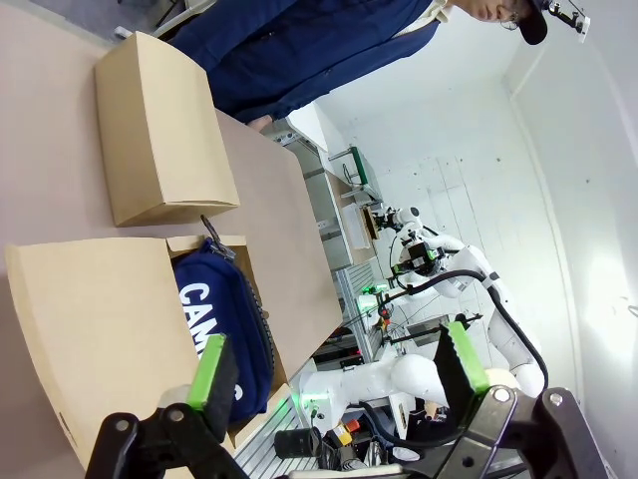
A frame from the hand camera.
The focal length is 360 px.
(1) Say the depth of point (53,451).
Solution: 22.3cm
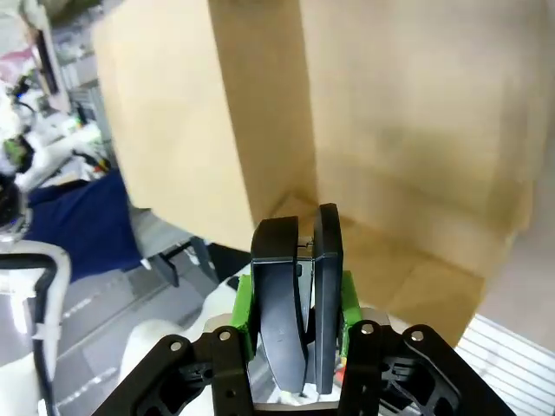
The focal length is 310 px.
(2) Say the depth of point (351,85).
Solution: 22.4cm
